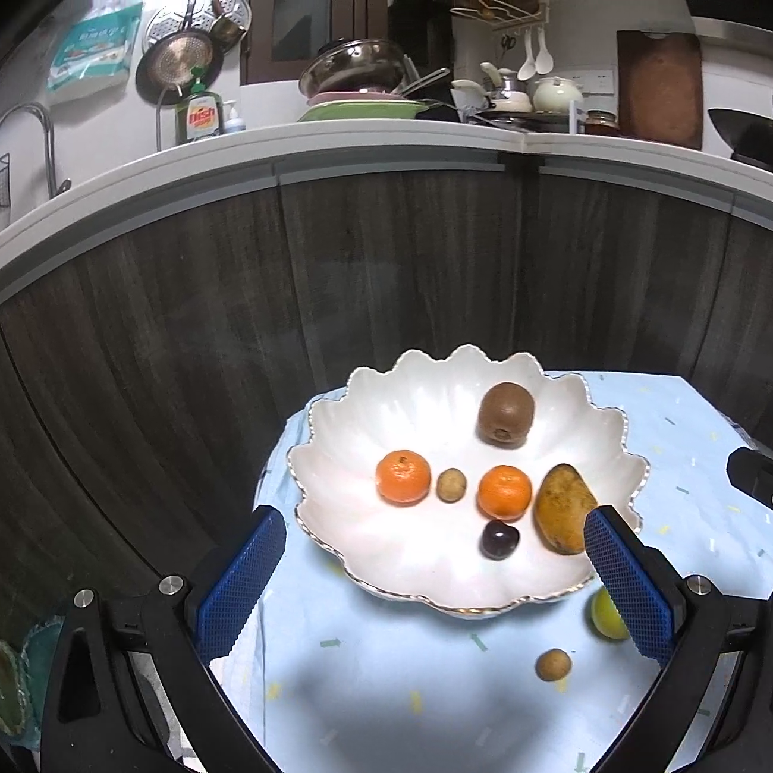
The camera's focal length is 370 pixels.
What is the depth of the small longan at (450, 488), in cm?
31.7
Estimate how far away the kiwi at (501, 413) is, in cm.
35.0
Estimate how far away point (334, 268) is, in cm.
45.0
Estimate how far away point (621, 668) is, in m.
0.180
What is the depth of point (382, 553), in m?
0.257
